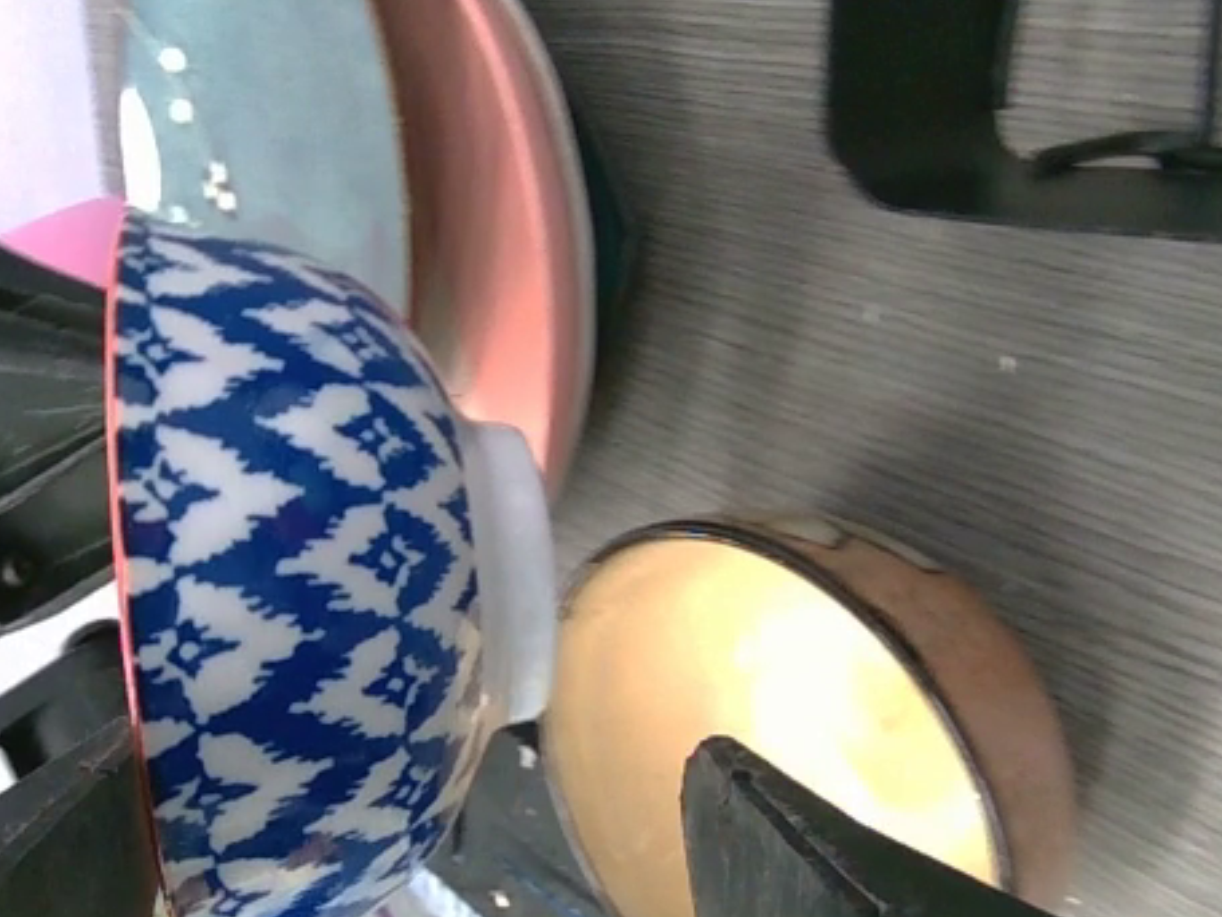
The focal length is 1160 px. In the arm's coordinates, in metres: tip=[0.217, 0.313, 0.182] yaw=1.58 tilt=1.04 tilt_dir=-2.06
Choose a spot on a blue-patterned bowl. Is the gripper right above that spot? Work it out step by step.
Blue-patterned bowl: at (333, 521)
Where the gripper would land: (1112, 496)
Gap right in the image ≈ -0.005 m
Gap up in the image ≈ 0.032 m (measured in the arm's xy plane; from this camera angle, the point appears below the landing spot)
Image right, in the arm's axes = (cos(yaw), sin(yaw)) = (cos(1.58), sin(1.58)) = (-0.009, 1.000)
Image up, in the arm's axes = (-sin(yaw), cos(yaw)) = (-1.000, -0.009)
Move = gap right × image right + gap up × image up = -0.005 × (-0.009, 1.000) + 0.032 × (-1.000, -0.009) = (-0.032, -0.005) m
Target = tip + move = (0.217, 0.313) + (-0.032, -0.005) = (0.185, 0.308) m
Distance to move = √((-0.032)² + (-0.005)²) = 0.032 m
Lined up (within 0.02 m)? 0.032 ≥ 0.02, so no
